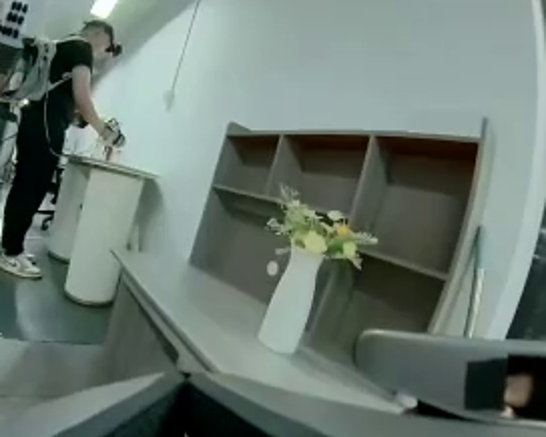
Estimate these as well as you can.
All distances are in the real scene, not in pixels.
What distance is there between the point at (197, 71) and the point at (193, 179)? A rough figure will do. Approximately 0.7 meters.
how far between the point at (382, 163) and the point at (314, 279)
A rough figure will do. Approximately 0.4 meters.
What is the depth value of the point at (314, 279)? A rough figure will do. Approximately 0.7 meters.
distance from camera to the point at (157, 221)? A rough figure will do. Approximately 1.7 meters.
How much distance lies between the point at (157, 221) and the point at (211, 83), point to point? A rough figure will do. Approximately 0.9 meters.
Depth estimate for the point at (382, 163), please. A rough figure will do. Approximately 0.8 meters.
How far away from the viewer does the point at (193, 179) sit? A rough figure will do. Approximately 1.6 meters.
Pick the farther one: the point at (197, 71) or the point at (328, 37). The point at (197, 71).
